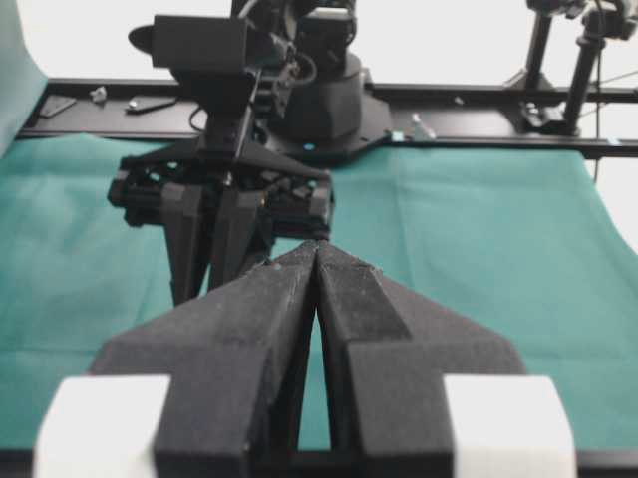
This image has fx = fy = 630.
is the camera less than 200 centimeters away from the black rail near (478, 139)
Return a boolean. True
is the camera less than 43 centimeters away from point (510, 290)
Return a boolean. False
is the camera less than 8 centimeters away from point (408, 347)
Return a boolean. True
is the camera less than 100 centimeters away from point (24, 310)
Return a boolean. True
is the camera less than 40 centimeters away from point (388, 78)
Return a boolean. False
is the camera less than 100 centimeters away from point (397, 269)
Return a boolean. True
